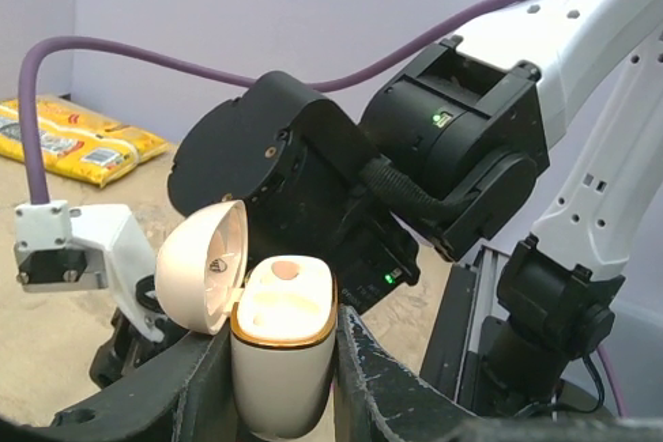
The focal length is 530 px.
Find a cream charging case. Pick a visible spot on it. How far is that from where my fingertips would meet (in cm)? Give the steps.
Where the fingertips would meet: pixel (287, 323), depth ≈ 14.8 cm
Cream charging case: pixel (282, 313), depth ≈ 11.3 cm
Forward = object depth - fingertip depth = 11.3 - 14.8 = -3.5 cm
Right of the fingertips ≈ 0.1 cm
Down from the fingertips ≈ -0.8 cm
Distance = √(forward² + right² + down²) = √((-3.5)² + 0.1² + (-0.8)²) = 3.6 cm
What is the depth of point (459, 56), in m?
0.247
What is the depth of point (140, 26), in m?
0.822
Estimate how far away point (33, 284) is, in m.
0.230
